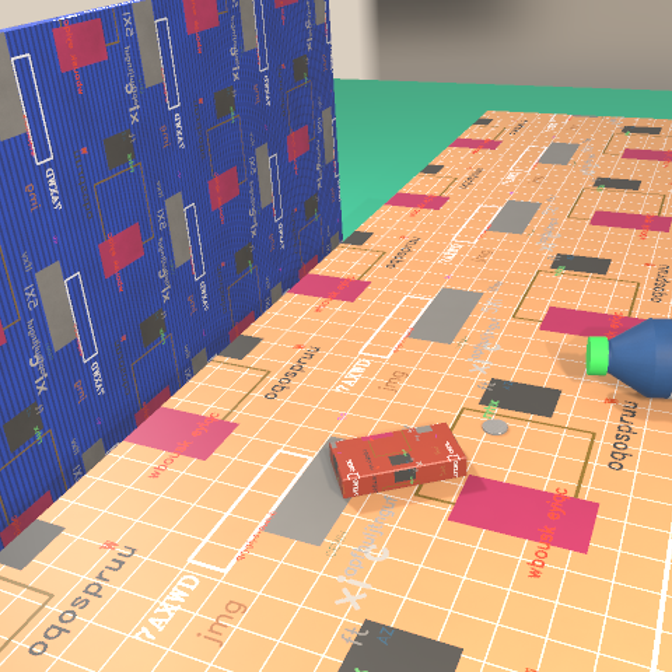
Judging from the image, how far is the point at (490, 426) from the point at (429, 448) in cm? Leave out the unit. 6.8
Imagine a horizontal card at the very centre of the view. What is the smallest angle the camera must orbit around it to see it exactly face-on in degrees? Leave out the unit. 61
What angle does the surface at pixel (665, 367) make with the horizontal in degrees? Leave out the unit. 73
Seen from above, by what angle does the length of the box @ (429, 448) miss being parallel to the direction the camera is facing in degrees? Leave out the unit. 80
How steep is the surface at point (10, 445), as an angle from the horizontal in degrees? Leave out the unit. 90
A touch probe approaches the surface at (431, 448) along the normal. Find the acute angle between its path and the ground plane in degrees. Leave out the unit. 90
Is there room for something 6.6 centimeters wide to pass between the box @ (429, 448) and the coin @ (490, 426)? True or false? False
